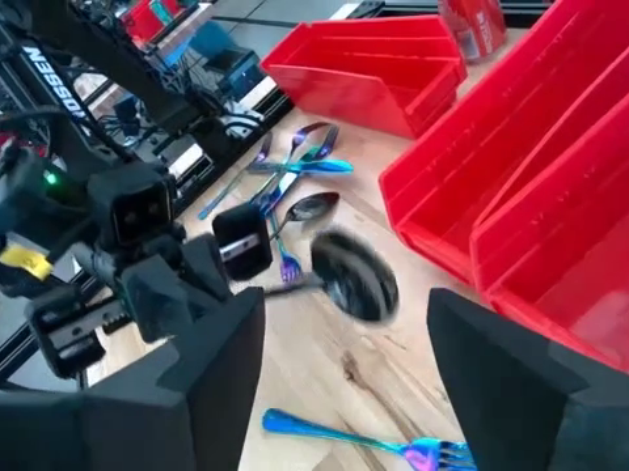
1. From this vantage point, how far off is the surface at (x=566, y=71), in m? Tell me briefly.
From the lens, the surface at (x=566, y=71) is about 0.374 metres away.
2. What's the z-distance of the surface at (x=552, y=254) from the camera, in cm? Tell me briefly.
The surface at (x=552, y=254) appears at a camera distance of 30.9 centimetres.
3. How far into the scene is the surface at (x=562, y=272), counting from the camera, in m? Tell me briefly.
The depth of the surface at (x=562, y=272) is 0.326 metres.
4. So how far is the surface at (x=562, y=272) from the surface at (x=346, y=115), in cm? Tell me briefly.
The distance from the surface at (x=562, y=272) to the surface at (x=346, y=115) is 36.2 centimetres.
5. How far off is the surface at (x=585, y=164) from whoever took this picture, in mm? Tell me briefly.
In camera coordinates, the surface at (x=585, y=164) has a depth of 275 millimetres.
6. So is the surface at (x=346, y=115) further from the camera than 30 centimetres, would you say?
Yes.
